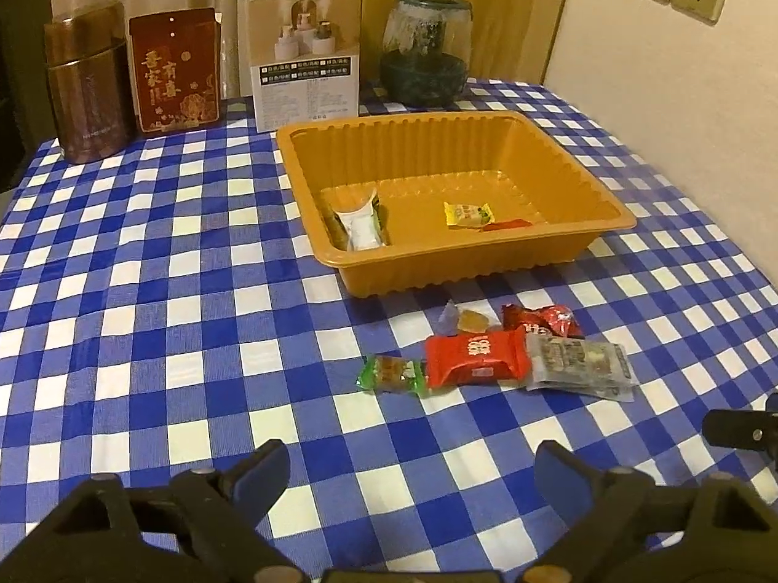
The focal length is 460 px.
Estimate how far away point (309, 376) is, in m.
0.299
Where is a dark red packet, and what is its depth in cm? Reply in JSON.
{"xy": [542, 320], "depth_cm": 33.0}
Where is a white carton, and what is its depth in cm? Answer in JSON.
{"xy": [305, 51], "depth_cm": 45.0}
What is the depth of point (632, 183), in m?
0.534
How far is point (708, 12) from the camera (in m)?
0.390
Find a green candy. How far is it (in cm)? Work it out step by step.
Position in the image: (392, 374)
Edge pixels: (360, 372), (425, 379)
Size in the image = √((425 − 360)² + (379 − 372)²) = 65 px
Real size ≈ 4.2 cm
Depth = focal length × real size / size in the image = 460 × 4.2 / 65 = 29.7 cm
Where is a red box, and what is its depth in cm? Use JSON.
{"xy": [176, 70], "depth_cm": 42.8}
